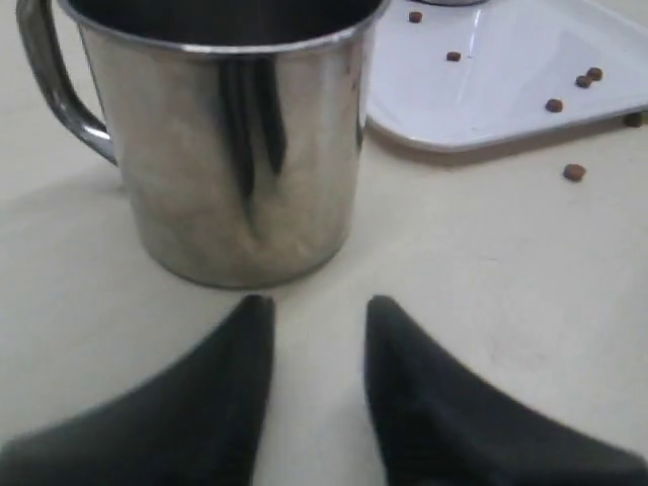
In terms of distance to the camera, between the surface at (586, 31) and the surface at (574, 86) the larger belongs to the surface at (586, 31).
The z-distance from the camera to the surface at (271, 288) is 15.6 centimeters.
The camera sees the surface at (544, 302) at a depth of 15.7 centimeters.
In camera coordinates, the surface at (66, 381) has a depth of 13.1 centimeters.
